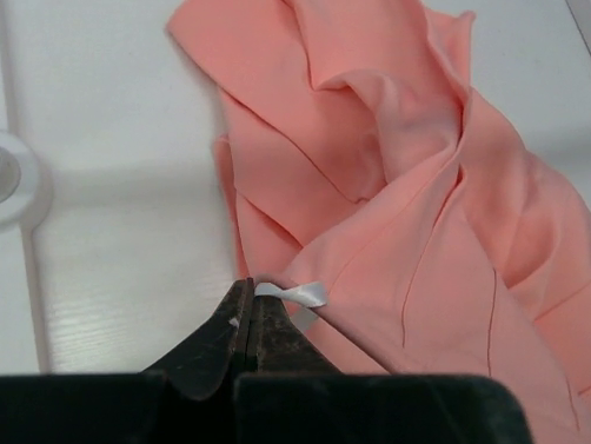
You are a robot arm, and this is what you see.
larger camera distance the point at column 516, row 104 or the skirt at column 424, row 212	point at column 516, row 104
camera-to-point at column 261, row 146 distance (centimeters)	29.9
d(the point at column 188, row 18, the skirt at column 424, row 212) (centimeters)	21.0
